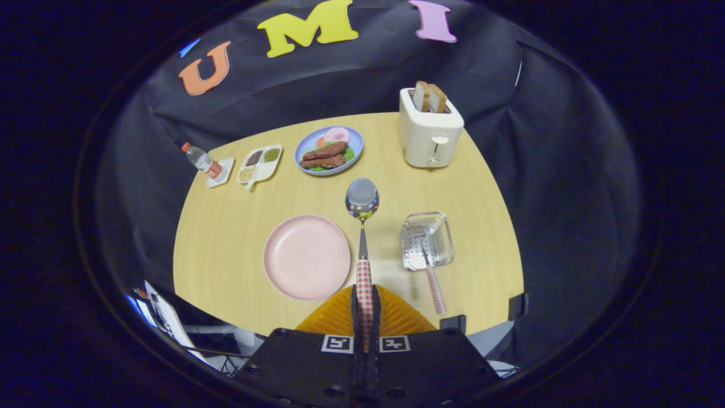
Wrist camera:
Point (379, 220) has a depth from the camera of 40 cm.
Point (337, 103) has a depth from the camera of 62 cm.
Point (508, 204) has a depth from the camera of 74 cm.
Point (450, 215) has a depth from the camera of 39 cm.
